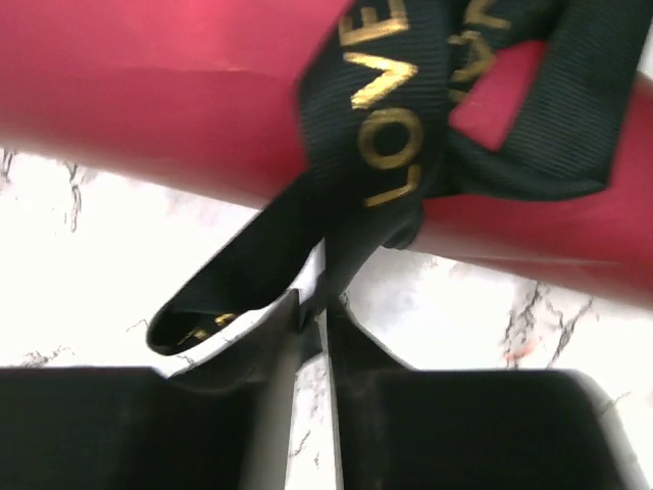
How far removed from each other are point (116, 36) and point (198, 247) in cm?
10.3

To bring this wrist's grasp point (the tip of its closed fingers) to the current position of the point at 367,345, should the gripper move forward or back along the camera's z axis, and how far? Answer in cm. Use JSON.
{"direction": "back", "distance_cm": 5.6}

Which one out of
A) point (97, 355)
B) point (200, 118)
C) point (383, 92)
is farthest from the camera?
point (97, 355)

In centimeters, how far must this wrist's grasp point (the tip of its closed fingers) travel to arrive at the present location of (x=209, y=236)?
5.6

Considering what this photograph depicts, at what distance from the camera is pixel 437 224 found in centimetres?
10.1

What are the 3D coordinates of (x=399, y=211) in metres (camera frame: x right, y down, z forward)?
(0.014, -0.008, 0.082)

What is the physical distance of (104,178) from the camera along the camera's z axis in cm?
17.0

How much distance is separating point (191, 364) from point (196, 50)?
152 millimetres

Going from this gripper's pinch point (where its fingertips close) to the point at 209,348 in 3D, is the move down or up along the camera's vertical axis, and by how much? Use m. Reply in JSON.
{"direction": "down", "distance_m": 0.028}

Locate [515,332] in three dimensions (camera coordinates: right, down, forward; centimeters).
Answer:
(8.0, 3.5, 17.1)

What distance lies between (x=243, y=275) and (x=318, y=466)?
15.6cm

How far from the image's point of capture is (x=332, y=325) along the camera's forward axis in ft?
0.35

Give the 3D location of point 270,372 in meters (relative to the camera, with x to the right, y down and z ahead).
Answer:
(-0.011, 0.024, 0.078)

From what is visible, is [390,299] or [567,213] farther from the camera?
[390,299]

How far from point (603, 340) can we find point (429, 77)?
0.515 feet

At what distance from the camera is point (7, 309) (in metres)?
0.19

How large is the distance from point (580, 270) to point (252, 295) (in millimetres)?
89

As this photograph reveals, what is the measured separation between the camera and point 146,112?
0.295ft

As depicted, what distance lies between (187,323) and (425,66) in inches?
2.89

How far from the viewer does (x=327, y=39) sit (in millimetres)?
75

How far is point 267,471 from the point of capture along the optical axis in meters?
0.07

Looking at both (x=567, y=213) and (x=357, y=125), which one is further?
(x=567, y=213)

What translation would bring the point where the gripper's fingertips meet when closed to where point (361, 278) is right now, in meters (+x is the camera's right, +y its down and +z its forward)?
(0.020, -0.007, 0.021)

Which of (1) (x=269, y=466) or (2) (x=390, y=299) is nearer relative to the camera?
(1) (x=269, y=466)

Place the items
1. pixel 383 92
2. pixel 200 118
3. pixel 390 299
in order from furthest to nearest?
1. pixel 390 299
2. pixel 200 118
3. pixel 383 92

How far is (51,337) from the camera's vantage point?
0.20 meters

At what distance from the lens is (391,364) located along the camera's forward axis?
0.268 ft
